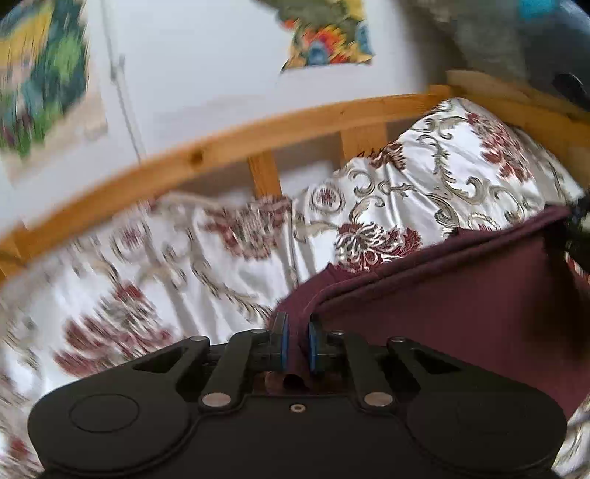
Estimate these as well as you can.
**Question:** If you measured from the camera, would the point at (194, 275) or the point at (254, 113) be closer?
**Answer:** Weighing the point at (194, 275) against the point at (254, 113) for camera distance, the nearer is the point at (194, 275).

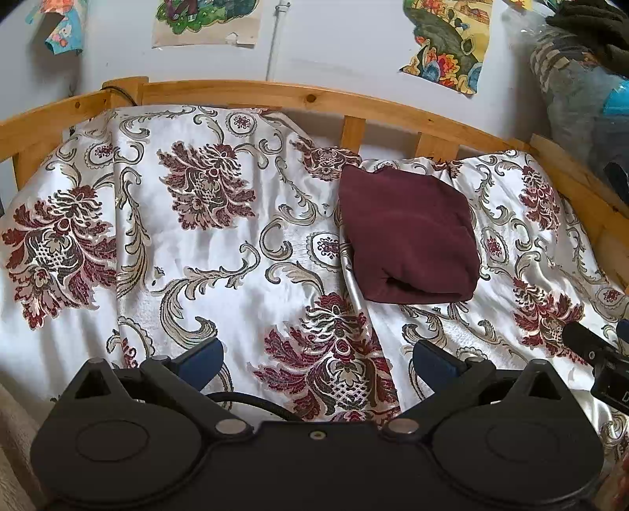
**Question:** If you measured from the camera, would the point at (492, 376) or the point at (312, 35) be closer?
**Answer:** Weighing the point at (492, 376) against the point at (312, 35) for camera distance, the nearer is the point at (492, 376).

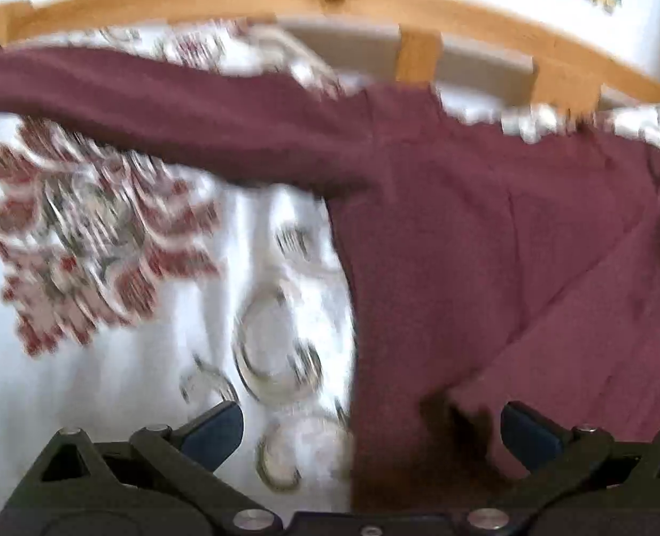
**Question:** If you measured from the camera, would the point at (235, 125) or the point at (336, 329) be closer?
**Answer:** Weighing the point at (235, 125) against the point at (336, 329) for camera distance, the nearer is the point at (336, 329).

